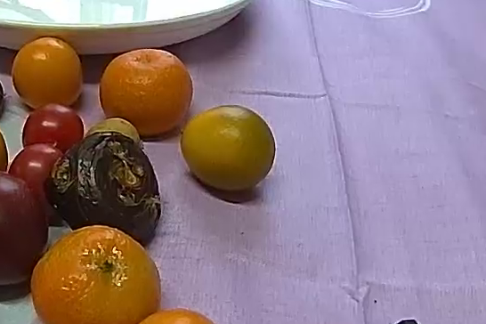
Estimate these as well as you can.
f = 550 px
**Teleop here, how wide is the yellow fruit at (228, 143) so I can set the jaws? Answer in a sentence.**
In reality, the yellow fruit at (228, 143) is 4 cm wide.

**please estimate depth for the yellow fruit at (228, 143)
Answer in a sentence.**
The camera is separated from the yellow fruit at (228, 143) by 23 cm.

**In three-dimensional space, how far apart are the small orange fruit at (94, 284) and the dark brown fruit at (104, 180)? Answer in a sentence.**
distance from the small orange fruit at (94, 284) to the dark brown fruit at (104, 180) is roughly 5 cm

